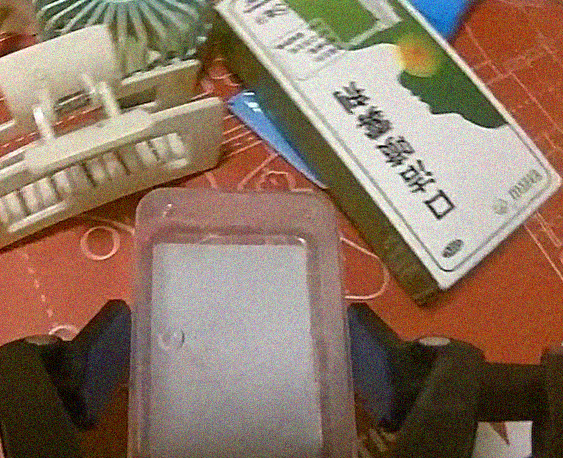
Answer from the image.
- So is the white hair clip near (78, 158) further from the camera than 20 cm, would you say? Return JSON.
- {"answer": false}
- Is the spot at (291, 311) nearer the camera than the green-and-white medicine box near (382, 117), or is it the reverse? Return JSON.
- {"answer": "spot at (291, 311)"}
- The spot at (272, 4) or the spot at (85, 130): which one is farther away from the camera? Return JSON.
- {"answer": "spot at (272, 4)"}
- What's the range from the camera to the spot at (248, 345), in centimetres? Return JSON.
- {"answer_cm": 13.3}
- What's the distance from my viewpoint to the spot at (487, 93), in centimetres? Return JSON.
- {"answer_cm": 17.7}
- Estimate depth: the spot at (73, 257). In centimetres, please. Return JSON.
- {"answer_cm": 17.6}
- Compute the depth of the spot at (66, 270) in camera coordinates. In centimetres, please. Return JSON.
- {"answer_cm": 17.4}
